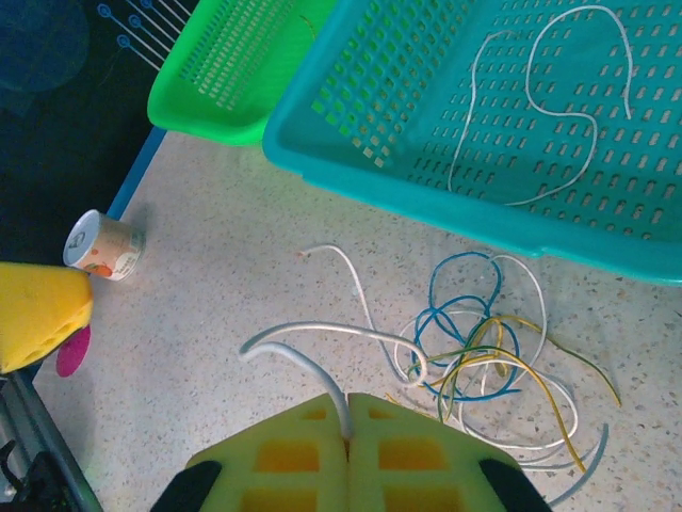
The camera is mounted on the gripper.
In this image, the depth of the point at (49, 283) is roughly 20.2cm.
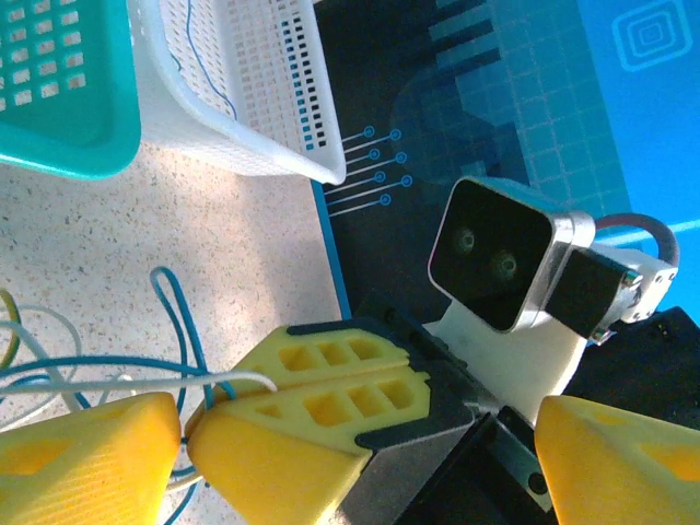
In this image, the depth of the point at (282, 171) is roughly 42.7cm.
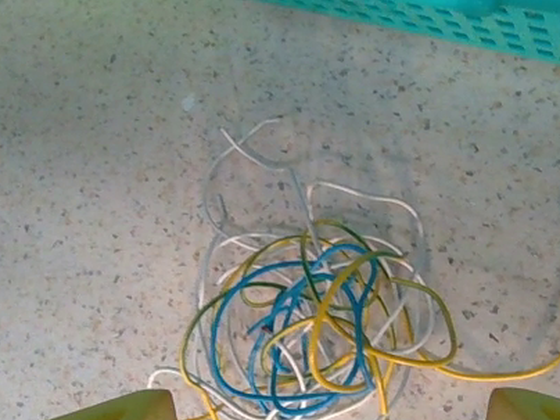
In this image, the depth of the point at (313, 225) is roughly 23.2cm.
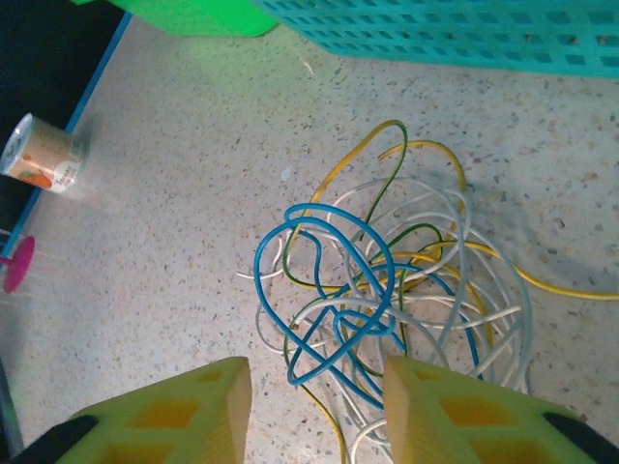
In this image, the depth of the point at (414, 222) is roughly 16.7cm.
